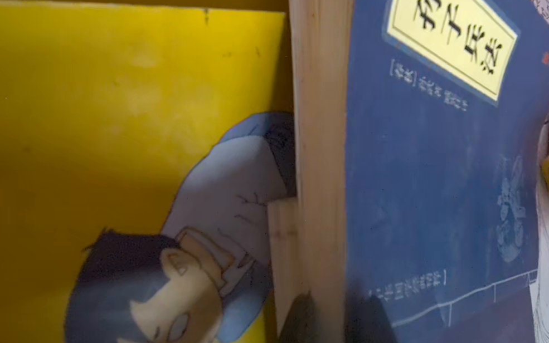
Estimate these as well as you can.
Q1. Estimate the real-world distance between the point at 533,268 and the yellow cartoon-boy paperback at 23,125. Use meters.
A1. 0.235 m.

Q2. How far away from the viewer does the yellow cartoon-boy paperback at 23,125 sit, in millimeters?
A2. 83 mm.

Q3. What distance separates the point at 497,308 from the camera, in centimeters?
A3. 16.4 cm.

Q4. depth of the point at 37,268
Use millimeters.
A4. 88 mm.

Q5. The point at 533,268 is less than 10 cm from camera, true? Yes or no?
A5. No.

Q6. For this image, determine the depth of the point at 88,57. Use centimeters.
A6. 8.6 cm.

